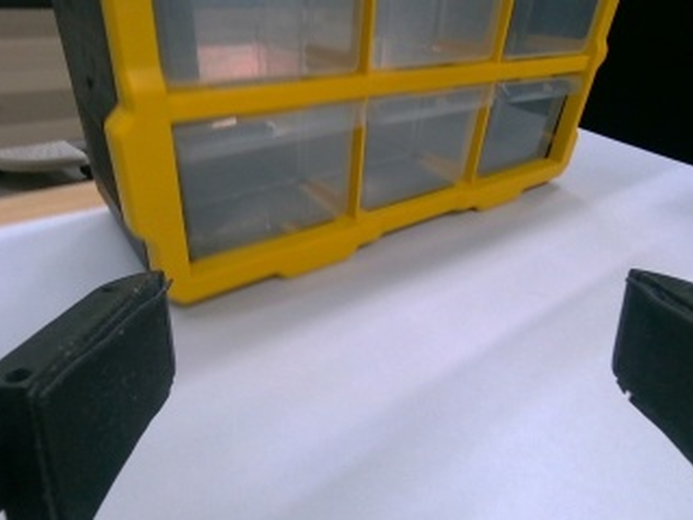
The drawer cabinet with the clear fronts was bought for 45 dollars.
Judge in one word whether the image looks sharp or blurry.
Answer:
Blurry
How far from the camera would you say the spot at column 332, row 222 is, in inches?
Answer:
12.5 inches
Which one is less deep in the scene, the spot at column 691, row 449 or the drawer box @ column 338, row 163?
Answer:
the spot at column 691, row 449
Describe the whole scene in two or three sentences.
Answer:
A storage cabinet with a yellow frame and clear drawers stands on a white surface. Two dark gripper fingers reach in from the left and right edges of the photo. The upper right background is very dark, and a few blurry items show at the left.
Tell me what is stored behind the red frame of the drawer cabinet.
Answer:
The frame is yellow, not red; its visible drawers look empty.
Can you estimate how far the drawer box @ column 338, row 163 is from the spot at column 35, row 128, in inches?
Answer:
46.1 inches
Looking at this photo, what's the depth of the spot at column 35, row 128, in inches?
Answer:
45.1 inches
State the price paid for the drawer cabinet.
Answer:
45 dollars
